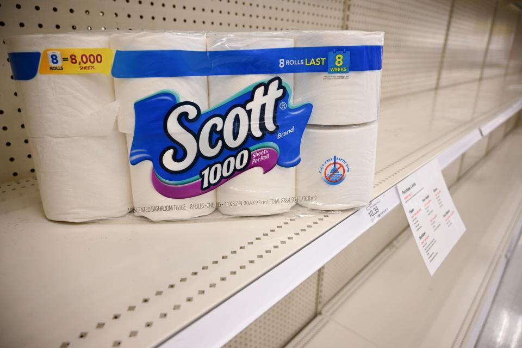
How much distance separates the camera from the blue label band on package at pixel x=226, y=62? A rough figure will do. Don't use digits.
Four hundred twenty-five millimetres.
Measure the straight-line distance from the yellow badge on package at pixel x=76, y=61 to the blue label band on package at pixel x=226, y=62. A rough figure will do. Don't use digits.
One hundred sixty-five millimetres.
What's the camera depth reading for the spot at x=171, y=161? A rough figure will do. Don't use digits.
Four hundred forty-two millimetres.
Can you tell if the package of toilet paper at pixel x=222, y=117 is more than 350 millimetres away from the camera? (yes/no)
Yes.
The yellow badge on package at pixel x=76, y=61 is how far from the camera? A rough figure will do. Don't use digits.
Four hundred seven millimetres.
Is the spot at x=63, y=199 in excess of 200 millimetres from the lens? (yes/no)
Yes.
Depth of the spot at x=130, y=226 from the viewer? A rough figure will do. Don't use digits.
Four hundred fifty-nine millimetres.
